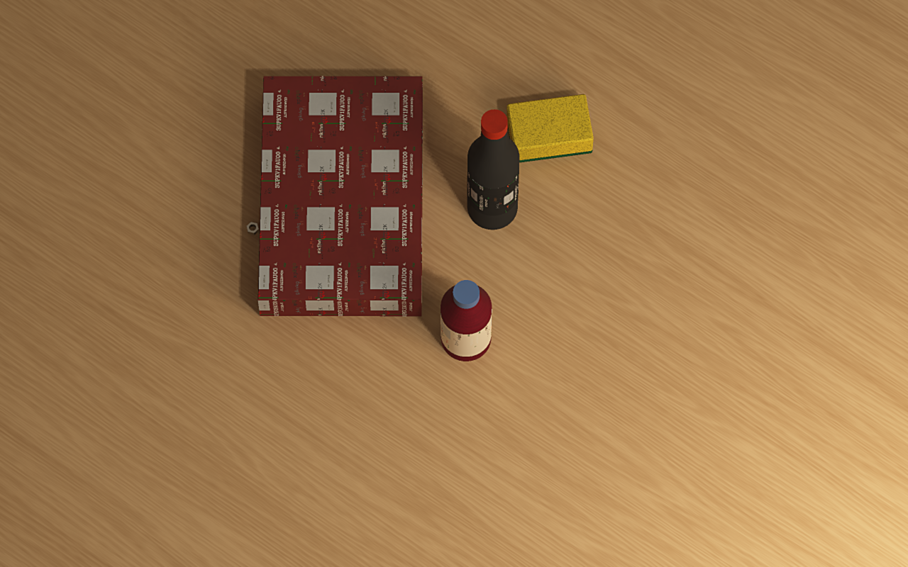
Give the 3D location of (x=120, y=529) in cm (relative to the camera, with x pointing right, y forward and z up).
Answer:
(-38.1, 406.6, -28.1)

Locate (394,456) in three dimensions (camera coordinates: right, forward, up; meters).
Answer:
(-0.069, 4.101, -0.199)

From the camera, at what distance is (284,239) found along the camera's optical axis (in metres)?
4.155

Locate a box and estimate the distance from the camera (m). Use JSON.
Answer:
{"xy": [341, 196], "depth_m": 4.176}

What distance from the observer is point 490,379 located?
4139mm

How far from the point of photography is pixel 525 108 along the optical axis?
4235 millimetres

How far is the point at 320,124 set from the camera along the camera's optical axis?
13.825ft

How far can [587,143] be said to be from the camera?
4.227 m

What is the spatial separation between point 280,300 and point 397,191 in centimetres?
19.3

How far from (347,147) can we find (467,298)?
0.929 feet

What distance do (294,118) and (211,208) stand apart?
14.5 centimetres

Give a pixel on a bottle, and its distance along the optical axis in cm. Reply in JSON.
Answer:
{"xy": [493, 174], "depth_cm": 408.1}

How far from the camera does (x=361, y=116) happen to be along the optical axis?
421.8 cm

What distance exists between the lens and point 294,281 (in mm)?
4134

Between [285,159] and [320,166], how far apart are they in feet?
0.137

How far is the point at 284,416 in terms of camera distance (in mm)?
4121
